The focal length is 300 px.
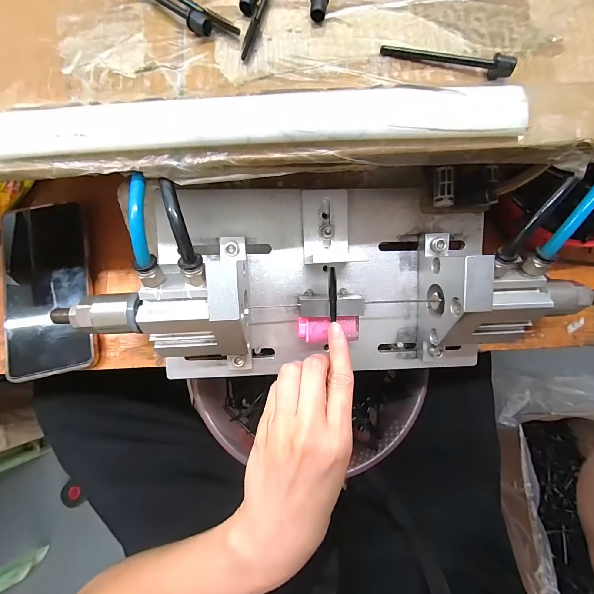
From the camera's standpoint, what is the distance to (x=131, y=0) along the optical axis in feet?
0.622

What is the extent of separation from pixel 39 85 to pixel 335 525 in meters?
0.450

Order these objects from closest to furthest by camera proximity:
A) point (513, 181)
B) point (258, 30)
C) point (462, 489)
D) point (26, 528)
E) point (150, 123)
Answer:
point (150, 123), point (258, 30), point (513, 181), point (462, 489), point (26, 528)

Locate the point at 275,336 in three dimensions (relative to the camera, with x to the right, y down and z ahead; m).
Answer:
(-0.019, 0.034, 0.264)

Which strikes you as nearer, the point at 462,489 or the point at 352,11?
the point at 352,11

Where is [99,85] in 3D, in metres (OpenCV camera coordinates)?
(-0.117, -0.125, 0.180)

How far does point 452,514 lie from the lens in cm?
37.0

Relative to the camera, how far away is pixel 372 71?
18.0cm

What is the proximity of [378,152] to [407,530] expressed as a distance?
0.390m

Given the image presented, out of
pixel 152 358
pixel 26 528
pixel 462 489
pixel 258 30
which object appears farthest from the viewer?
pixel 26 528

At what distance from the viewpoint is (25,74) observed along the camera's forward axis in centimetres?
18.3

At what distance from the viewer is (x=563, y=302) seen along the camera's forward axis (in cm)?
22.6

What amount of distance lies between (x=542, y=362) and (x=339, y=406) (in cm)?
65.6

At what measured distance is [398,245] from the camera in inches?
10.26

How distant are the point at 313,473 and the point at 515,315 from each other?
0.177 meters

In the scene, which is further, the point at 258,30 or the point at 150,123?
the point at 258,30

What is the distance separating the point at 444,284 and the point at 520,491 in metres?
0.532

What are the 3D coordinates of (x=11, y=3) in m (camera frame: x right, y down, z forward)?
(-0.179, -0.184, 0.191)

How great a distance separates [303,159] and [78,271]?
0.247 metres

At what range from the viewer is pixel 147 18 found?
188 millimetres

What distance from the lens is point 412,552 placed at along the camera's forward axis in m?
0.315

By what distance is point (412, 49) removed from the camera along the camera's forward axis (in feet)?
0.599

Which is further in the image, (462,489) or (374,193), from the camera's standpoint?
(462,489)
